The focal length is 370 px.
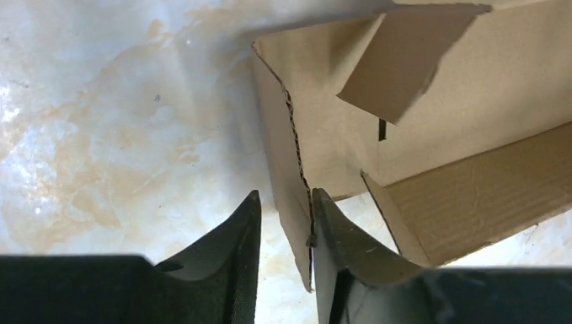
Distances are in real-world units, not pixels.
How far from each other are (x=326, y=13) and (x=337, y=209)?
8.1cm

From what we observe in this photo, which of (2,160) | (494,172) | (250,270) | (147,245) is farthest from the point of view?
(494,172)

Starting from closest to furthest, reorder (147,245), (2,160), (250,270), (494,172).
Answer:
(250,270) → (2,160) → (147,245) → (494,172)

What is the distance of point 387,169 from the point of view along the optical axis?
0.191 metres

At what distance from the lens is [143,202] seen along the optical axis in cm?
15.9

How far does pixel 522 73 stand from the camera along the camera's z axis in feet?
0.609

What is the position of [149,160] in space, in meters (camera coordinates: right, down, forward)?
(-0.057, -0.001, 0.152)

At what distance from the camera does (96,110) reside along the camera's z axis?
0.137m

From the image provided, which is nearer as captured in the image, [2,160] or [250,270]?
[250,270]

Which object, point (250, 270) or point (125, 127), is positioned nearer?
point (250, 270)

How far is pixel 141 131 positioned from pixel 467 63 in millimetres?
152

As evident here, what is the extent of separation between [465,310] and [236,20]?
13.0cm

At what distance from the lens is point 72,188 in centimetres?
14.7

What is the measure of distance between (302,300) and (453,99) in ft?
0.463

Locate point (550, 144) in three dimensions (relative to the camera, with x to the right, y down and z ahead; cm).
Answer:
(15.2, -1.0, 20.6)

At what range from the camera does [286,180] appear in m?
0.146

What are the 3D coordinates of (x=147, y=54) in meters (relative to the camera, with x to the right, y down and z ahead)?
(-0.052, -0.040, 0.133)

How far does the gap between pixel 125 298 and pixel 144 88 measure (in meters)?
0.118

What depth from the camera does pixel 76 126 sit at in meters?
0.137

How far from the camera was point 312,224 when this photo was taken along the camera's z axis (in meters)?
0.131

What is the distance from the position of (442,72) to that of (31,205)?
0.615 ft

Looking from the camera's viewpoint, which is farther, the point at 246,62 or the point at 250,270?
the point at 246,62

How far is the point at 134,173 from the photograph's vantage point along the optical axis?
0.152 metres
